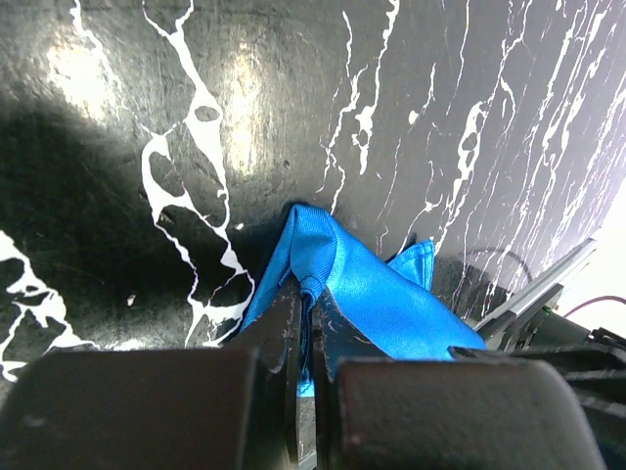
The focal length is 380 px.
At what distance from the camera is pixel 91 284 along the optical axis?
100 millimetres

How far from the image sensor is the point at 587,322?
2.378 feet

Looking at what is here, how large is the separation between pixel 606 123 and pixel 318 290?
43.2cm

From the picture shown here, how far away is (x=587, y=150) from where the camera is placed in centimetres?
38.7

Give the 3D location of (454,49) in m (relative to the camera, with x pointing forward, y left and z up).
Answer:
(0.166, -0.061, 0.083)

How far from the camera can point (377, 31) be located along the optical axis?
0.433 feet

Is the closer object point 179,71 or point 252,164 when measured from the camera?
point 179,71

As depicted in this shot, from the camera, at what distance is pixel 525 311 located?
1.504 ft

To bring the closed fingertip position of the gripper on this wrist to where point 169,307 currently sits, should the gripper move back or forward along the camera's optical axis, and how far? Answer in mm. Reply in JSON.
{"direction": "back", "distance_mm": 29}

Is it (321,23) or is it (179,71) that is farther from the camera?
(321,23)

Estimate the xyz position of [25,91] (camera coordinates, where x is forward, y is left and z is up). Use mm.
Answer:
(76, 58, 29)

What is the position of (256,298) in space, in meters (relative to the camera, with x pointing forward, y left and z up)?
(0.138, 0.021, -0.021)

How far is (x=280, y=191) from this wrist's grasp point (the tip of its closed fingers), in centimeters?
4.1

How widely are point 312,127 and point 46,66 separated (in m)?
0.076

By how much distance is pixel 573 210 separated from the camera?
1.479ft

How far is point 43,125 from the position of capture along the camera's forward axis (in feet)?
0.261

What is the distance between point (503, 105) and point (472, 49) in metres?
0.057

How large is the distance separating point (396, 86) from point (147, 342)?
0.424 ft

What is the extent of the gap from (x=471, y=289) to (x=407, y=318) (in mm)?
149

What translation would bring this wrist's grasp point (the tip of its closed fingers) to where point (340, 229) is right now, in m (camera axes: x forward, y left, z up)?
(0.005, -0.013, 0.023)

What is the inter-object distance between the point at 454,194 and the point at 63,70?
7.71 inches

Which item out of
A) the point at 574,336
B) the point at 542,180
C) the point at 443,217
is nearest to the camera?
the point at 443,217

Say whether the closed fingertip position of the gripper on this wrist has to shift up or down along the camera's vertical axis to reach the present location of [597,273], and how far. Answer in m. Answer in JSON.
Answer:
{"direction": "down", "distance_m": 0.046}

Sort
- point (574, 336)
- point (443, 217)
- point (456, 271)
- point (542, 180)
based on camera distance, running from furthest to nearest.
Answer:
point (574, 336), point (542, 180), point (456, 271), point (443, 217)

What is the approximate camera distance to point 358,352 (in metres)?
0.081

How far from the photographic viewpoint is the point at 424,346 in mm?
201

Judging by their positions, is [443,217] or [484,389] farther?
[443,217]
